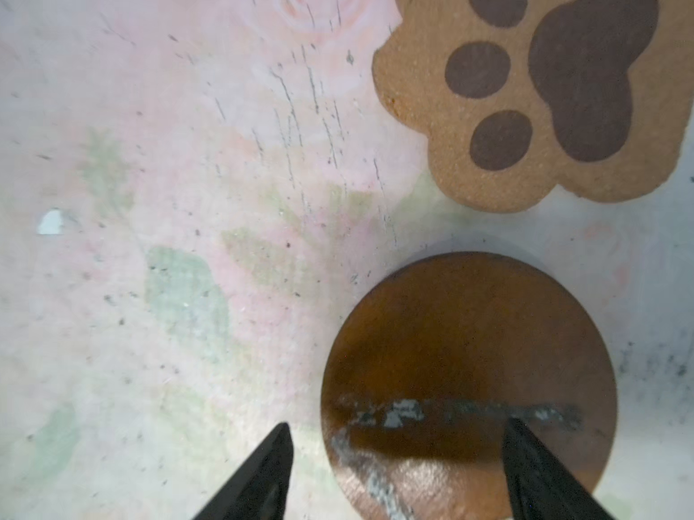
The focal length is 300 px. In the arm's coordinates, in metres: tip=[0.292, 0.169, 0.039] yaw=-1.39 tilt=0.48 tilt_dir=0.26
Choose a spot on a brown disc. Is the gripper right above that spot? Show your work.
Brown disc: pixel (469, 343)
Going straight down, the gripper lands at: (393, 413)
Error right in the picture ≈ 0.027 m
Error up in the picture ≈ 0.024 m
Picture right, in the arm's axes = (cos(yaw), sin(yaw)) = (cos(-1.39), sin(-1.39)) = (0.180, -0.984)
Picture up, in the arm's axes = (-sin(yaw), cos(yaw)) = (0.984, 0.180)
Move = error right · picture right + error up · picture up = 0.027 · (0.180, -0.984) + 0.024 · (0.984, 0.180) = (0.028, -0.022) m
New position = tip + move = (0.292, 0.169) + (0.028, -0.022) = (0.320, 0.147) m
Length of the move = √(0.028² + (-0.022)²) = 0.036 m
Lined up (within 0.02 m)? 0.036 ≥ 0.02, so no
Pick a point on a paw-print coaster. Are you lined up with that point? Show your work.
Paw-print coaster: pixel (543, 78)
Going straight down, the gripper lands at: (393, 413)
Error right in the picture ≈ 0.057 m
Error up in the picture ≈ 0.116 m
Picture right, in the arm's axes = (cos(yaw), sin(yaw)) = (cos(-1.39), sin(-1.39)) = (0.180, -0.984)
Picture up, in the arm's axes = (-sin(yaw), cos(yaw)) = (0.984, 0.180)
Move = error right · picture right + error up · picture up = 0.057 · (0.180, -0.984) + 0.116 · (0.984, 0.180) = (0.124, -0.035) m
New position = tip + move = (0.292, 0.169) + (0.124, -0.035) = (0.416, 0.134) m
Length of the move = √(0.124² + (-0.035)²) = 0.129 m
Lined up (within 0.02 m)? 0.129 ≥ 0.02, so no
